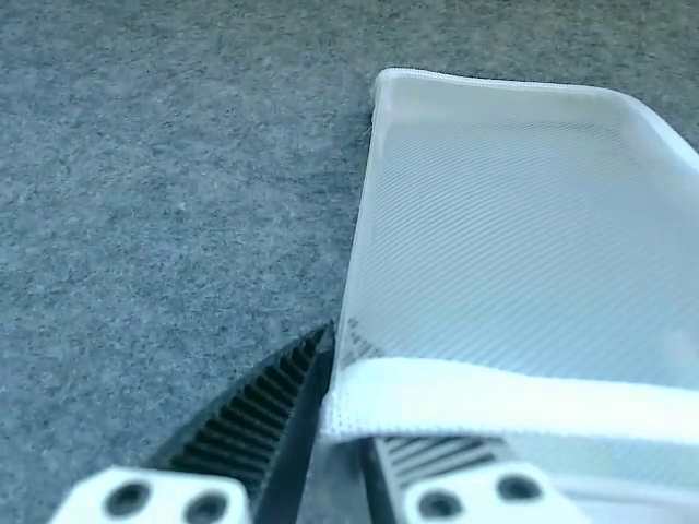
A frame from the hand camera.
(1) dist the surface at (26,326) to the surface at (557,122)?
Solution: 0.266 m
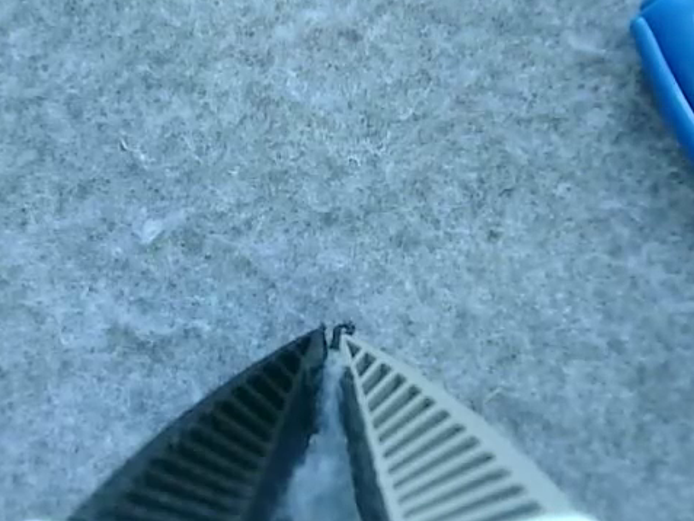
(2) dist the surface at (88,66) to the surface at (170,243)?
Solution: 0.049 m
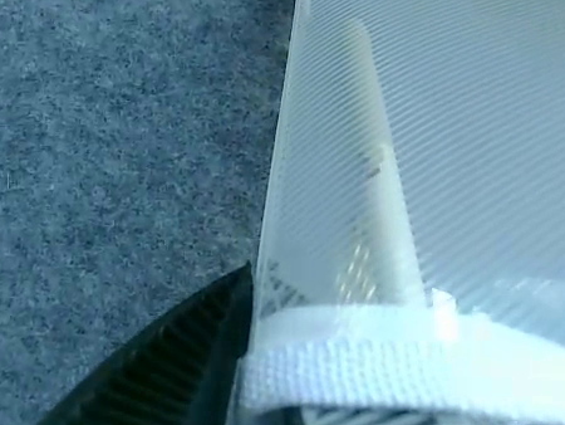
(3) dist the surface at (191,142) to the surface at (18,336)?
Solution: 0.096 m
